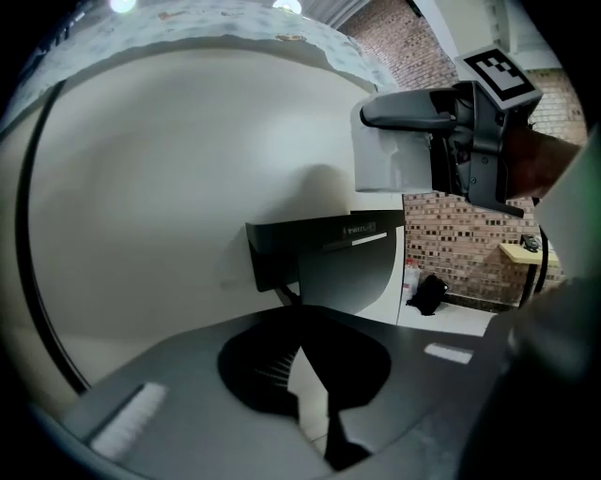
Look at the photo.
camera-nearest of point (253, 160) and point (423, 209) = Point (253, 160)
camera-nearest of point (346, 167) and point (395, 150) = Point (395, 150)
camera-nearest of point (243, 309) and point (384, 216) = Point (384, 216)
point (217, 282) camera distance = 15.9 cm
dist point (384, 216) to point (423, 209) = 229.2 cm
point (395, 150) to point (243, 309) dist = 25.8 cm
